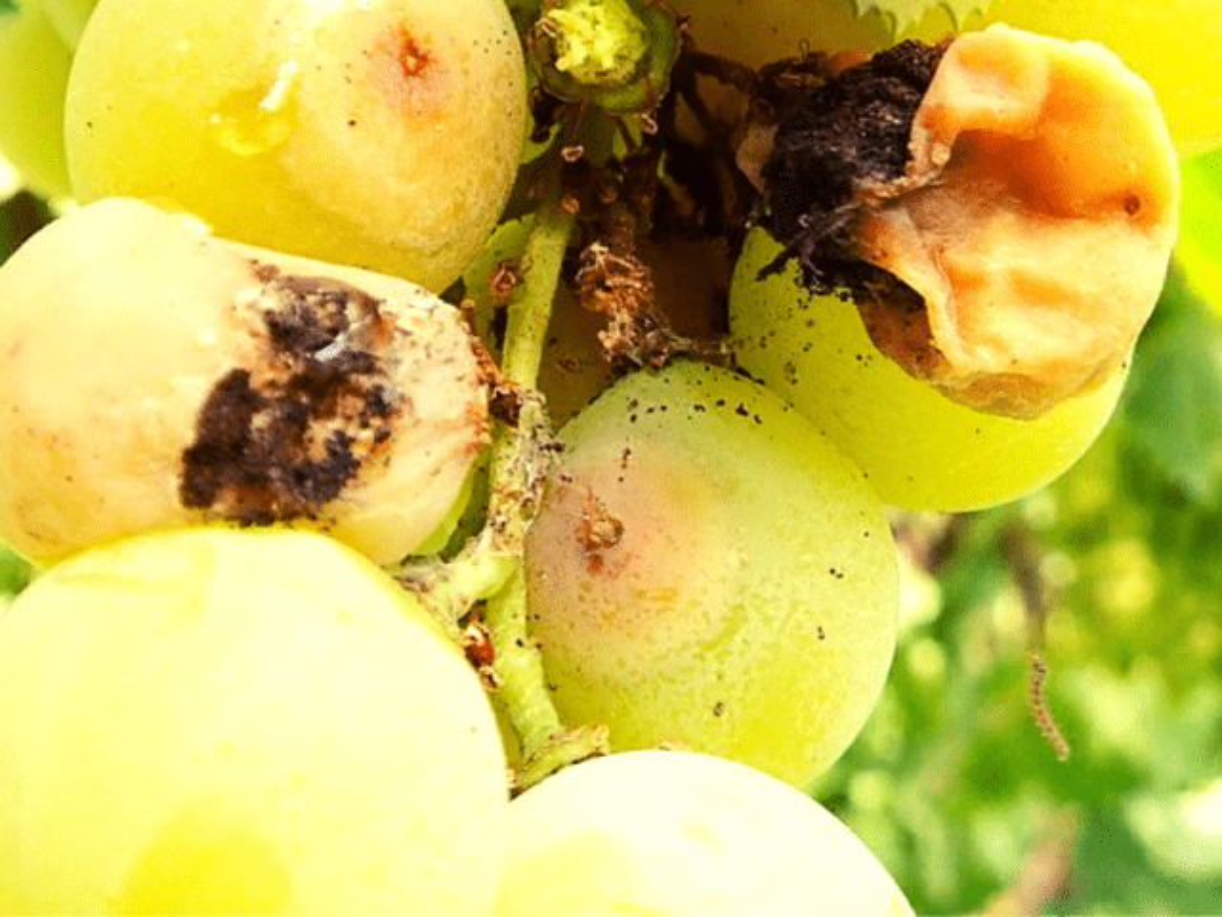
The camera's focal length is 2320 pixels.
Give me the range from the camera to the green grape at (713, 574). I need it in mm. 95 mm.
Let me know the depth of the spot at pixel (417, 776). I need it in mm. 77 mm.
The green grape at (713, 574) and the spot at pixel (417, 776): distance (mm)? 21 mm.
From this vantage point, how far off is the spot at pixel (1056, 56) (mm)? 86 mm.
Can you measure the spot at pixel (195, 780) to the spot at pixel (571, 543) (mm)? 24 mm.
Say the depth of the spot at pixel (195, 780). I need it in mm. 75 mm.
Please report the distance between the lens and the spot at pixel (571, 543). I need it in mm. 95 mm.
